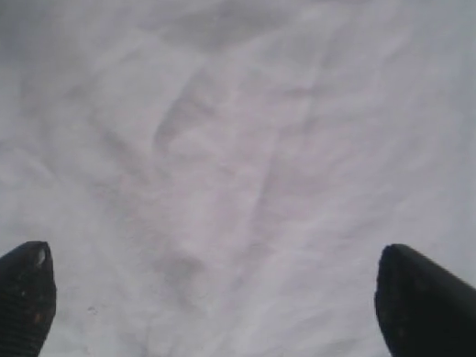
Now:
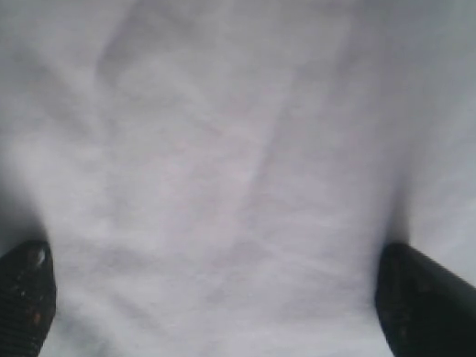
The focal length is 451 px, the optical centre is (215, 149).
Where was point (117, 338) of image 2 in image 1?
[170, 322]
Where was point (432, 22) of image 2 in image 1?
[361, 98]
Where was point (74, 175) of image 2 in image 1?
[139, 210]
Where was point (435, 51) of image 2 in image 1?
[365, 115]
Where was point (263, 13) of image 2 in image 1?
[258, 99]
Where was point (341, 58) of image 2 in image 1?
[308, 122]
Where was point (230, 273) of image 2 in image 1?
[246, 268]
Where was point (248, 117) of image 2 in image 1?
[252, 163]
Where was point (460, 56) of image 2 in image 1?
[381, 116]
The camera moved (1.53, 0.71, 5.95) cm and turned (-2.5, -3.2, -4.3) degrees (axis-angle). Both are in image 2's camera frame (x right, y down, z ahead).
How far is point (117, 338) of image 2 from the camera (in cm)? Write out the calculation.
Match in image 1: (170, 322)
Lens distortion: small
Corrected for the turn = (170, 322) rotated by (2.5, 3.2, 4.3) degrees = (184, 296)
Parallax in x = 184 - 117 = 67 px
Pixels from centre = 184 - 215 = -31 px
Depth = (focal length * move right - pixels from centre * move ahead) / parallax = (451 * 1.53 - (-31) * 5.95) / 67 = (690.03 - (-184.45)) / 67 = 874.48 / 67 = 13.1 cm
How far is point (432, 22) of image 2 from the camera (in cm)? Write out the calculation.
Match in image 1: (361, 98)
Lens distortion: small
Corrected for the turn = (361, 98) rotated by (2.5, 3.2, 4.3) degrees = (395, 89)
Parallax in y = 89 - 22 = 67 px
Pixels from centre = 89 - 149 = -60 px
Depth = (focal length * move down - pixels from centre * move ahead) / parallax = (451 * 0.71 - (-60) * 5.95) / 67 = (320.21 - (-357)) / 67 = 677.21 / 67 = 10.1 cm
